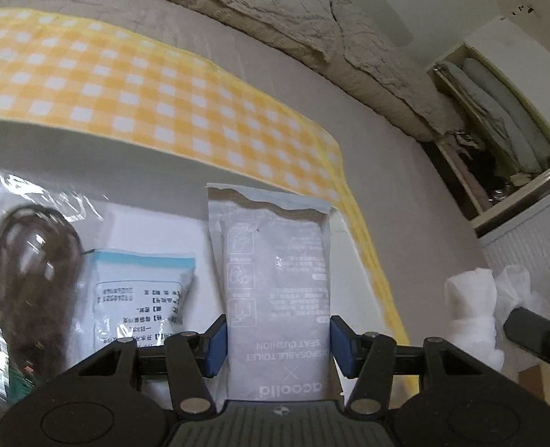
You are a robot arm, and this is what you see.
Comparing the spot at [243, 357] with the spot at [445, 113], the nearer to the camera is the spot at [243, 357].
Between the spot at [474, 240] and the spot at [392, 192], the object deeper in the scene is the spot at [474, 240].
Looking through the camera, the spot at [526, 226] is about 87.2 centimeters away.
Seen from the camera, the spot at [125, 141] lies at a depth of 13.9 centimeters.
